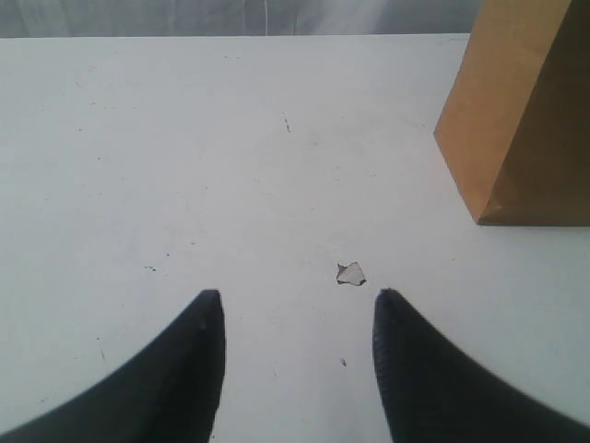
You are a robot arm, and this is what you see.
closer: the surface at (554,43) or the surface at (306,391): surface at (306,391)
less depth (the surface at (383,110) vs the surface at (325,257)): surface at (325,257)
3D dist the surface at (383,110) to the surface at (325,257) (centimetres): 26
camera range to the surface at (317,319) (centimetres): 30
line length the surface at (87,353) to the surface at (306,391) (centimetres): 13
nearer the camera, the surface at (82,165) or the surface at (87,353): surface at (87,353)
